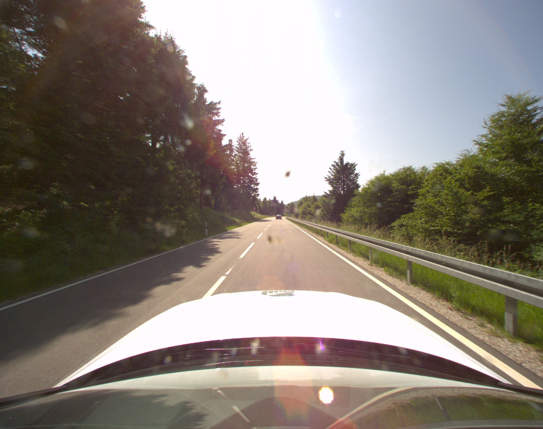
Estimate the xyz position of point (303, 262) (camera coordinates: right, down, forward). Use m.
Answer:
(0.87, 1.52, 6.36)

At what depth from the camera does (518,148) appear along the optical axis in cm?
965

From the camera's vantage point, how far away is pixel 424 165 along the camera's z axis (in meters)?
18.4

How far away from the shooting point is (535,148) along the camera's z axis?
999 cm

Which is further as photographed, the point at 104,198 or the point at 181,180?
the point at 181,180

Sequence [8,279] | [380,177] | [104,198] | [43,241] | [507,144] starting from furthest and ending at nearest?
[380,177], [507,144], [104,198], [43,241], [8,279]

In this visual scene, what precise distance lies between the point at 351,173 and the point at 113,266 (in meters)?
33.2

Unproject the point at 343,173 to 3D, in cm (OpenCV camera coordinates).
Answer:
(1153, -665, 3420)

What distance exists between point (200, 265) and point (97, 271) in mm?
3084

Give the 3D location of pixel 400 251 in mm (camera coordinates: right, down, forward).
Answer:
(2993, 904, 4865)

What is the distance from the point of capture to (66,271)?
552 cm

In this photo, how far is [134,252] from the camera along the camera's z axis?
27.6ft

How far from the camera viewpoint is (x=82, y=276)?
5.59 m

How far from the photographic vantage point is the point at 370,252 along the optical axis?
6.40 metres

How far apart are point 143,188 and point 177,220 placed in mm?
4915

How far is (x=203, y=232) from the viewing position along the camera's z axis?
16.5 metres

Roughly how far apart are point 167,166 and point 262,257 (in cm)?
915

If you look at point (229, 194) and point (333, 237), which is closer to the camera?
point (333, 237)

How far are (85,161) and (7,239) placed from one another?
3512 mm

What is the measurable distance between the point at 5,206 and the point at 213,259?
8860 millimetres

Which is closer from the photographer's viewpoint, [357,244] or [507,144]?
[357,244]

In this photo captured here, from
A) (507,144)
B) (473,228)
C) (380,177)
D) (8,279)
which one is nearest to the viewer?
(8,279)

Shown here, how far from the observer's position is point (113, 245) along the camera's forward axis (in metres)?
8.88
